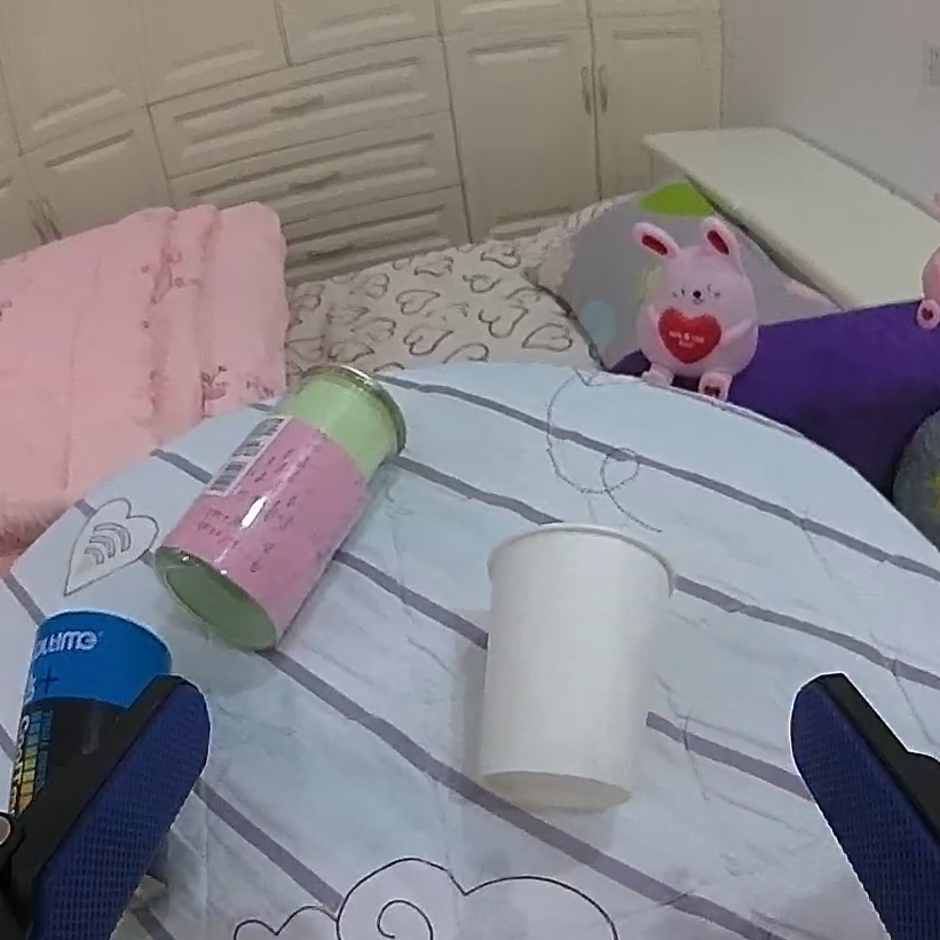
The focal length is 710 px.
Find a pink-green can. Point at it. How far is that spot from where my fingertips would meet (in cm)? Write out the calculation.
Where the fingertips would meet: at (493, 661), depth ≈ 13.1 cm
Pink-green can: at (271, 516), depth ≈ 28.8 cm
Ahead = object depth - fingertip depth = 28.8 - 13.1 = 15.7 cm
Right of the fingertips ≈ -9.4 cm
Down from the fingertips ≈ -1.8 cm
Straight-line distance = √(ahead² + right² + down²) = √(15.7² + (-9.4)² + (-1.8)²) = 18.4 cm
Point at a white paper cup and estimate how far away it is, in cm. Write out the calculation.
Pixel: (577, 594)
Edge pixels: (486, 662), (654, 672)
Size in the image = √((654 - 486)² + (672 - 662)²) = 168 px
Physical size ≈ 5.7 cm
Distance from the camera = focal length · physical size / size in the image = 710 · 5.7 / 168 = 24.1 cm
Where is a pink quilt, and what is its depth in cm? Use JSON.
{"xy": [62, 362], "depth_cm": 88.3}
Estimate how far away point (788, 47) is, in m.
1.379
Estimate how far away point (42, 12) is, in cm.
122.9
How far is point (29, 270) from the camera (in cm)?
114.9
